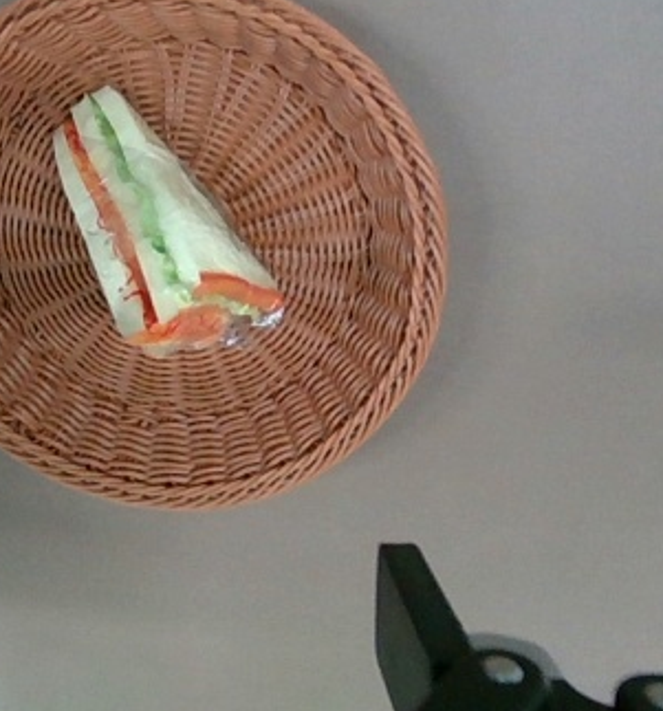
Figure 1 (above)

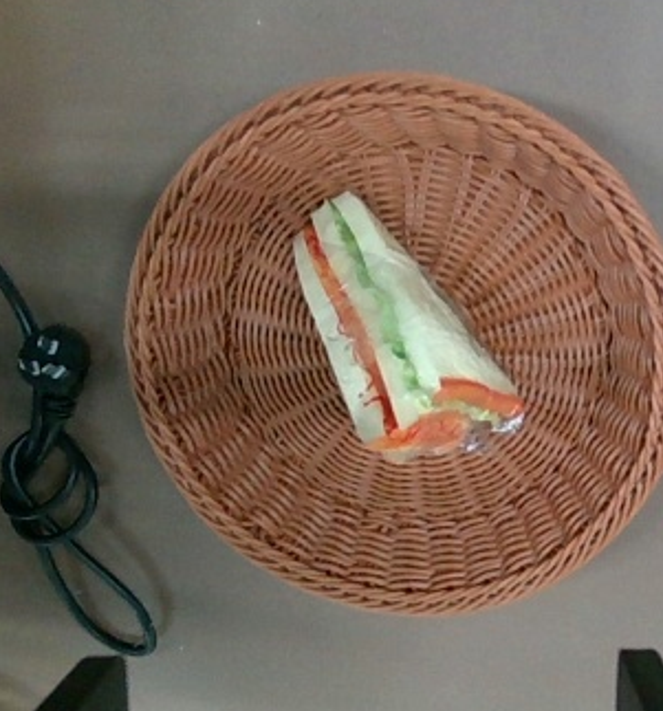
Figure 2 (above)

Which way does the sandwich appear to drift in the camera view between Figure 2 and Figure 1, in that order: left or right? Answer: left
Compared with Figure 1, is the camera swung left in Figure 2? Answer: yes
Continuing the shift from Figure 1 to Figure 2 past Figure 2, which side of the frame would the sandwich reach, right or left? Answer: right
